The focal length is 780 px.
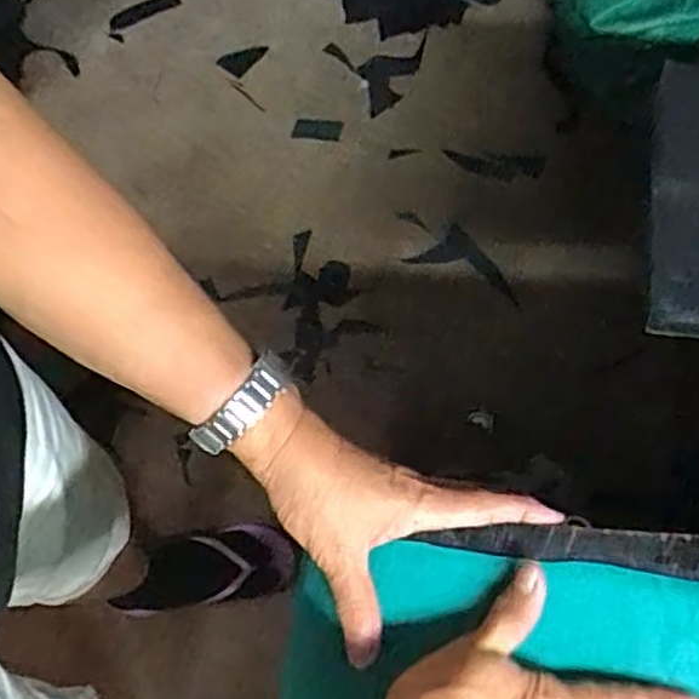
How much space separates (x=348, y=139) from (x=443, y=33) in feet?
0.852

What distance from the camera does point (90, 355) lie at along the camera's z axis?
37.5cm

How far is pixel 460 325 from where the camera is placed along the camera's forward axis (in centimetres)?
121.3

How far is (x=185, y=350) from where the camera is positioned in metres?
0.377

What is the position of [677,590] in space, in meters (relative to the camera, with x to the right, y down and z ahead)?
(0.169, 0.124, 0.395)

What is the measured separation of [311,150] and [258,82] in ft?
0.601

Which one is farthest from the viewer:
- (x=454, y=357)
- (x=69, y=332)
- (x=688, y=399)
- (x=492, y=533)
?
(x=454, y=357)

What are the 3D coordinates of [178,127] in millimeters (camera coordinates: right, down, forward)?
(-310, -404, 1416)

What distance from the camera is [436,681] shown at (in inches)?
14.07

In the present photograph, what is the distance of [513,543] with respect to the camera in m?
0.412

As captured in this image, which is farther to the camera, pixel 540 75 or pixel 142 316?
pixel 540 75

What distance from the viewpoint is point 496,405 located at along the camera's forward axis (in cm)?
119.6

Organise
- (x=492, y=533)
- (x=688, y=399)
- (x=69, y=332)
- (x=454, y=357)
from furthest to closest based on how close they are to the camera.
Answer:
1. (x=454, y=357)
2. (x=688, y=399)
3. (x=492, y=533)
4. (x=69, y=332)

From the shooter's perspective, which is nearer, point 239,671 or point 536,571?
point 536,571

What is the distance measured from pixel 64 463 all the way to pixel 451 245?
2.538ft

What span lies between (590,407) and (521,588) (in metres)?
0.816

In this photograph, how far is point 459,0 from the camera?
1400mm

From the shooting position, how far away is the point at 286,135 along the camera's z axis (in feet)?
4.470

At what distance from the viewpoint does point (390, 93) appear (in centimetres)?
132.5

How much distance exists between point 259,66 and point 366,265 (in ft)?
1.492

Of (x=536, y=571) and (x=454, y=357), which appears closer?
(x=536, y=571)

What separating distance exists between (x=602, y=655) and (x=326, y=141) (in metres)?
1.090

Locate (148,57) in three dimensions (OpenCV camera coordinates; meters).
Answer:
(-0.381, -0.555, 1.475)
